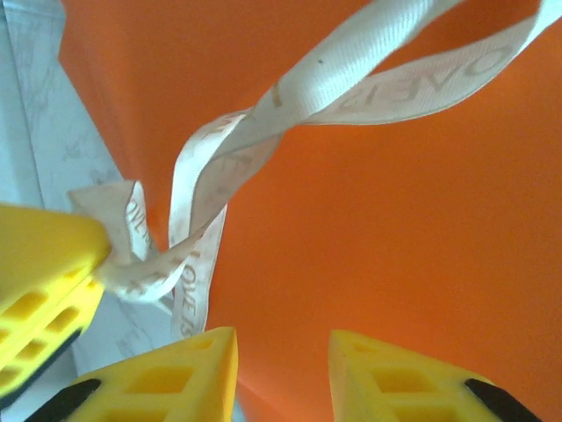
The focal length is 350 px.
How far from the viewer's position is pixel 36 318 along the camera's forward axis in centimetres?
10.3

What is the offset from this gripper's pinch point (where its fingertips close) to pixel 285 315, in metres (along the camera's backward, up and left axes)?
(-0.054, -0.007, -0.002)

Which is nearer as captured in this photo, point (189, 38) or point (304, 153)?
point (304, 153)

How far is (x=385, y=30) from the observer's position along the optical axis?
0.091 metres

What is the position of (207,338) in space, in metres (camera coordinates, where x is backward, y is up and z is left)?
(-0.083, -0.030, 0.018)

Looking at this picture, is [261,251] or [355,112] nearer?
[355,112]

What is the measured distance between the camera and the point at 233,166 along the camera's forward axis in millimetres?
132

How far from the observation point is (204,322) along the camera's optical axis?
0.548ft

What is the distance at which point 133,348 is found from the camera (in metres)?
0.342

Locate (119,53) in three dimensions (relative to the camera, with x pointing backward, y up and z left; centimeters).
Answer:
(-20.3, 9.5, 9.5)

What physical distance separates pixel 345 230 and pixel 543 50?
0.080 m

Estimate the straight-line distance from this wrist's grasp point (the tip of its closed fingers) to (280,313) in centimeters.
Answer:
5.6

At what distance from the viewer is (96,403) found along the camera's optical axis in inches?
2.26

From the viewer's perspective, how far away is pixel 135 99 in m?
0.200

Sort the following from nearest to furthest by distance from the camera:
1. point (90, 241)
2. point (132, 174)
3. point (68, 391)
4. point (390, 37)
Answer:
point (68, 391) < point (390, 37) < point (90, 241) < point (132, 174)

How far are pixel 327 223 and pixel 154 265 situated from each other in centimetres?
6.5

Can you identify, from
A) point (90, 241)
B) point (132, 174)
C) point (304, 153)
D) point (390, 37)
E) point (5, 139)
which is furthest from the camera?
point (5, 139)

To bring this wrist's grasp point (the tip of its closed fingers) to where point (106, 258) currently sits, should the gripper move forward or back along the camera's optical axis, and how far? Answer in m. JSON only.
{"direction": "forward", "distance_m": 0.023}

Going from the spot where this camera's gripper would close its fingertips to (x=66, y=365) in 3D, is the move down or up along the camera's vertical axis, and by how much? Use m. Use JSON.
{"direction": "down", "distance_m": 0.210}

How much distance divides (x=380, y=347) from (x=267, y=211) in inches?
3.19

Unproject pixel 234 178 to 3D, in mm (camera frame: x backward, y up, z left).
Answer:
(-135, 14, 18)

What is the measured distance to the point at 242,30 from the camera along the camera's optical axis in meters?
0.151

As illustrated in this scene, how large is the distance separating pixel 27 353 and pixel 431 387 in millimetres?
120

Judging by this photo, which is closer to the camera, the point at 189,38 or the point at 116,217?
the point at 116,217

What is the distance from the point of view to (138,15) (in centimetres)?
19.2

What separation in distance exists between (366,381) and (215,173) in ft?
0.311

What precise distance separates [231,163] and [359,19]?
0.212 feet
